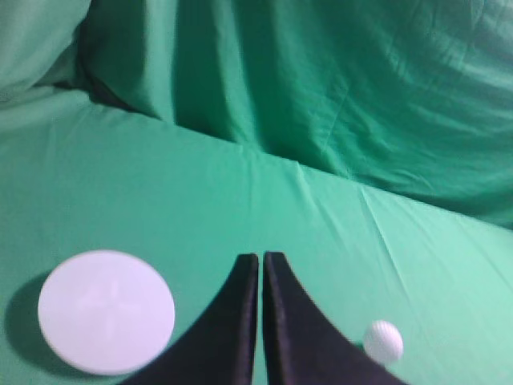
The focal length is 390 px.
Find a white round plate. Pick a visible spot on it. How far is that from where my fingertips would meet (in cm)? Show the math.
Where the fingertips would meet: at (264, 283), depth: about 12.0 cm
White round plate: at (106, 308), depth: about 35.6 cm
Forward = object depth - fingertip depth = 35.6 - 12.0 = 23.6 cm
Right of the fingertips: about -13.7 cm
Down from the fingertips: about 8.4 cm
Total distance = sqrt(forward^2 + right^2 + down^2) = sqrt(23.6^2 + (-13.7)^2 + 8.4^2) = 28.6 cm
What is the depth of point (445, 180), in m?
0.833
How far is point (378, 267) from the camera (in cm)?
57.2
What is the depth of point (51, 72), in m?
0.650
